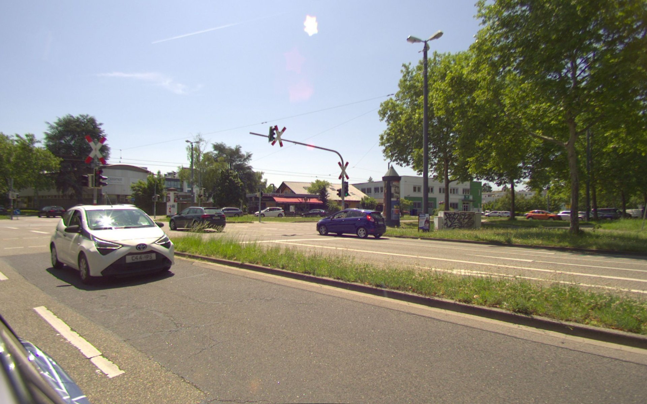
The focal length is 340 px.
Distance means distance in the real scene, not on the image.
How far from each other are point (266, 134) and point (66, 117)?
5872 centimetres

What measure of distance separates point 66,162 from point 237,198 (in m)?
30.5

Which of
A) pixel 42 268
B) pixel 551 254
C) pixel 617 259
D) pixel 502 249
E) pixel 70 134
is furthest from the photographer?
pixel 70 134

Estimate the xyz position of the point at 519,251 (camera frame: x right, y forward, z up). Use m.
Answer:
(6.79, 11.37, -1.66)

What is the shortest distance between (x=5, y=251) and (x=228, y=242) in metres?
7.38

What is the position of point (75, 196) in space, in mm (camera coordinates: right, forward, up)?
(-49639, 68667, 902)

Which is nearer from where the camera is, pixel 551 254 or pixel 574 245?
pixel 551 254

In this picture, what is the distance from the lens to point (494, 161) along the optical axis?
2139 centimetres

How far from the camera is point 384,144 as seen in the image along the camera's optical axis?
36.1 meters

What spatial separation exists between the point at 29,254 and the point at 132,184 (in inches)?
2130

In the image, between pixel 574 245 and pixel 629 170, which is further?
pixel 629 170

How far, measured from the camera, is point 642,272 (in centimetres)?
712

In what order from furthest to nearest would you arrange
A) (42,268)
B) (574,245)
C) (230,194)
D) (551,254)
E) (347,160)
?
1. (230,194)
2. (347,160)
3. (574,245)
4. (551,254)
5. (42,268)

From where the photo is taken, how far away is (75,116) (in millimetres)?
61333

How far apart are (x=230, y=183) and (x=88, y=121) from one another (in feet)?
102

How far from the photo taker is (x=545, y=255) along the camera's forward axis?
10207 millimetres

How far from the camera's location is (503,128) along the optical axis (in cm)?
2012

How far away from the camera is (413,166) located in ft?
108

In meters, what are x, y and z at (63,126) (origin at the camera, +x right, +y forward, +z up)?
(-45.76, 60.26, 13.06)

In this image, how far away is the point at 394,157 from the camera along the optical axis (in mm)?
33204

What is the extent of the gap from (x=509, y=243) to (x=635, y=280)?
845cm

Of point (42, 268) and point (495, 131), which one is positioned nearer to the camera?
point (42, 268)

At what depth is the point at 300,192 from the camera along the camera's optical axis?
2548 inches
